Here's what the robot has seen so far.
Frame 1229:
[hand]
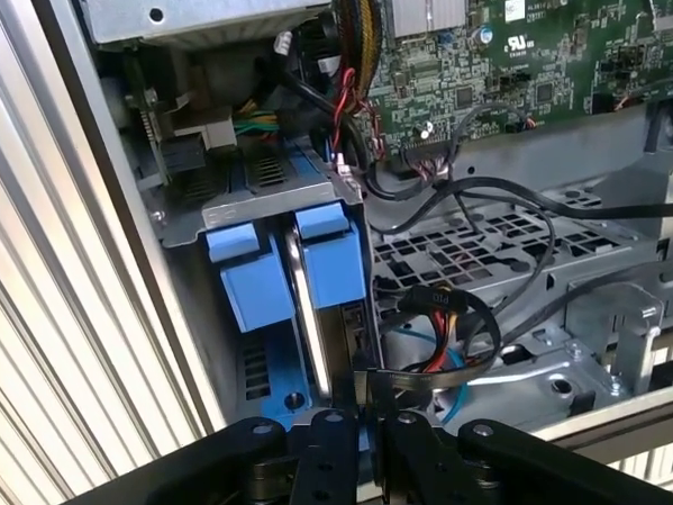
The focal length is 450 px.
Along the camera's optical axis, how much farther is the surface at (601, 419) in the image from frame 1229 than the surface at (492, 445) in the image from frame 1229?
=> 115 mm.
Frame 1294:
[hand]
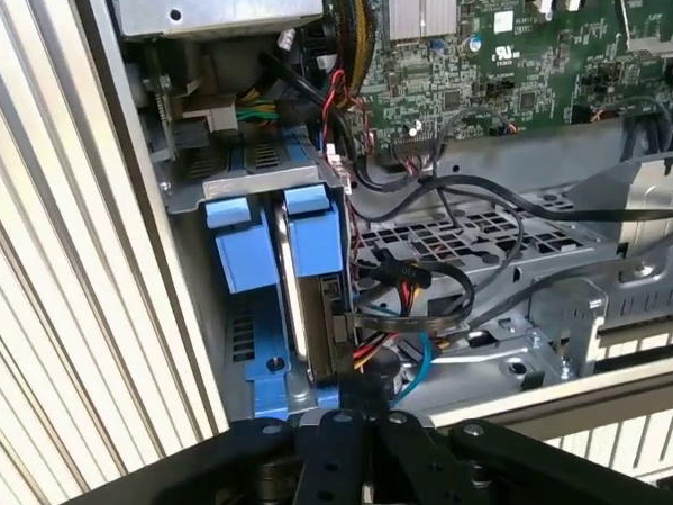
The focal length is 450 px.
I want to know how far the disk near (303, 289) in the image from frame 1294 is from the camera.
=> 200 mm.
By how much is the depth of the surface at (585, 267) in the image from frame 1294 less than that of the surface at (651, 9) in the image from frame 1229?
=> 39 mm.
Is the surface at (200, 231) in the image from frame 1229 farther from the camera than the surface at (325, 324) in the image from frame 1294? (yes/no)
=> No.
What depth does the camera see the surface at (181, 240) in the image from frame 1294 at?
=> 172 mm.
